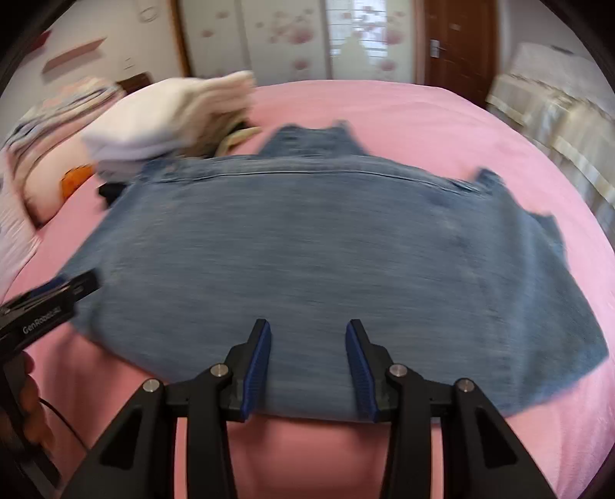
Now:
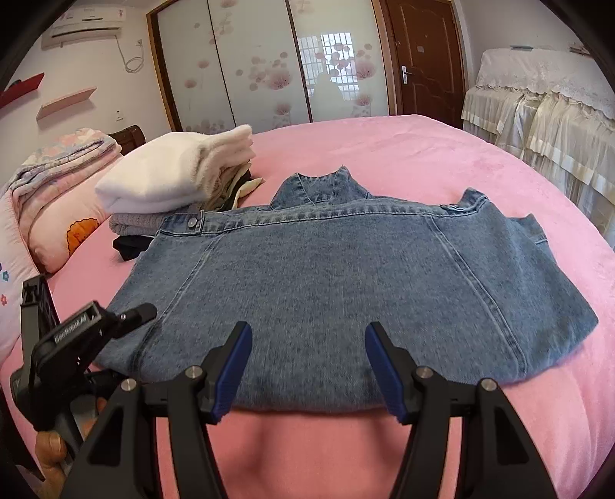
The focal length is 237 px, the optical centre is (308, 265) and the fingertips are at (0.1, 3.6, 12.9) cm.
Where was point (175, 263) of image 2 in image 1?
[145, 212]
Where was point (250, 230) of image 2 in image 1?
[227, 179]
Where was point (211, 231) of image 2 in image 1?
[188, 178]
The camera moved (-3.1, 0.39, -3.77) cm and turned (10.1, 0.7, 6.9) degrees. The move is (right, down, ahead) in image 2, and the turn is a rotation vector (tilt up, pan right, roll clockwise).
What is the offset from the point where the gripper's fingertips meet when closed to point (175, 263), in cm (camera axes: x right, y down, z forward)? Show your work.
In image 1: (145, 212)
Lens distortion: too large to triangulate
Depth by eye ~ 27.9 cm
Right of the camera ~ -17.5 cm
Down from the camera ~ -0.2 cm
Offset = (right, down, depth) - fingertips = (-17.5, -0.2, 27.9) - (0.1, 3.6, 12.9) = (-17.6, -3.8, 15.0) cm
Would the fingertips close on that exact spot? no
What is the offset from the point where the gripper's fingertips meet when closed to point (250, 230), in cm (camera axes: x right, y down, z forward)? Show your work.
In image 1: (227, 179)
Lens distortion: too large to triangulate
Depth by eye ~ 28.9 cm
Right of the camera = (x - centre x) * depth / focal length = (250 - 308) * 28.9 / 237 = -7.1 cm
Down from the camera = (y - centre y) * depth / focal length = (230 - 265) * 28.9 / 237 = -4.3 cm
Offset = (right, down, depth) - fingertips = (-7.1, -4.3, 28.9) - (0.1, 3.6, 12.9) = (-7.2, -7.9, 16.0) cm
Would the fingertips close on that exact spot? no
